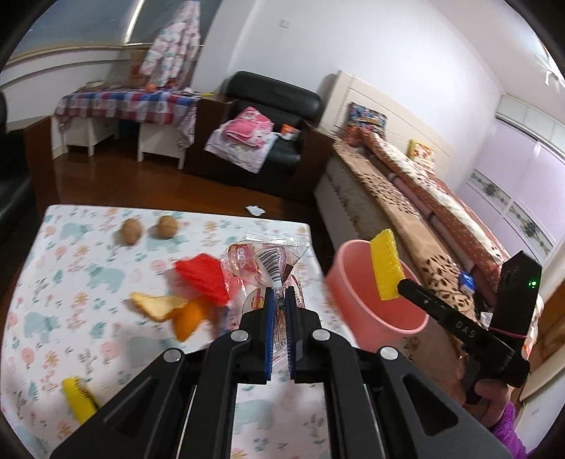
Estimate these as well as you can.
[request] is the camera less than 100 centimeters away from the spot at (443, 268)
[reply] Yes
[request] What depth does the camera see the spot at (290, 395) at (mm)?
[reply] Approximately 199 millimeters
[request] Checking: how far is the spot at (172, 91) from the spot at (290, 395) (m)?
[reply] Approximately 1.662 meters
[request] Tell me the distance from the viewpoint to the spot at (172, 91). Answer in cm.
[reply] Approximately 109.5 centimeters
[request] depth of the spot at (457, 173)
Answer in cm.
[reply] Approximately 208.9 centimeters
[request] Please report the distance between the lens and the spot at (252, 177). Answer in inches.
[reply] Approximately 54.9 inches
